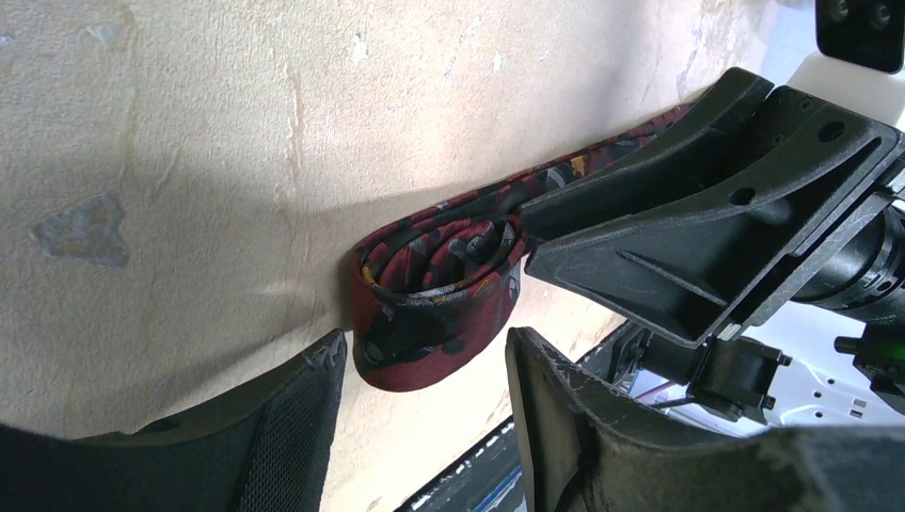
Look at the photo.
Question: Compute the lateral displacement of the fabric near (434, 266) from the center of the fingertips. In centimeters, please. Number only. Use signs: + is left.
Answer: +0.1

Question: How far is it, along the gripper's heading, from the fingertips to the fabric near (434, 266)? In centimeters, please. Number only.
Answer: 2.8

